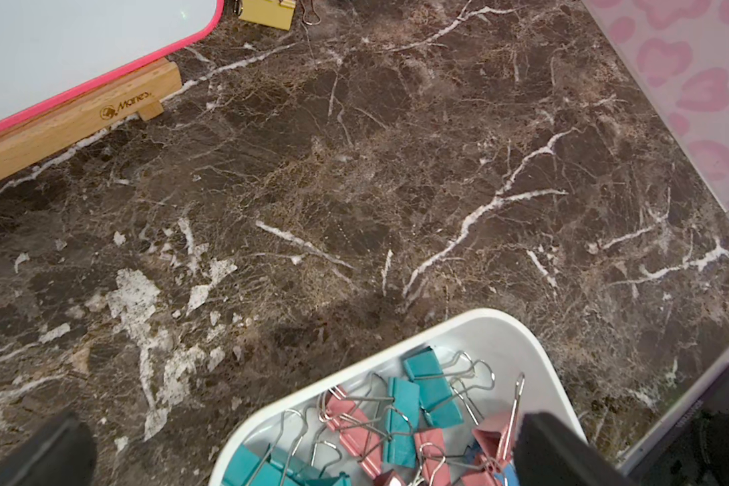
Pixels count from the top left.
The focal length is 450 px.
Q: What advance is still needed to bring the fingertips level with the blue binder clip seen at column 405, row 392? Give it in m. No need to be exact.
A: About 0.16m, forward only.
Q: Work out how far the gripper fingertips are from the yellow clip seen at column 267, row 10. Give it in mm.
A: Looks like 378mm.
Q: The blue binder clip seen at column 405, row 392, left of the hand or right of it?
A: That's right.
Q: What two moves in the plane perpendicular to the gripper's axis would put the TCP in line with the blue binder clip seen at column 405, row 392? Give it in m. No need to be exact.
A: Shift 0.07m right and 0.18m down.
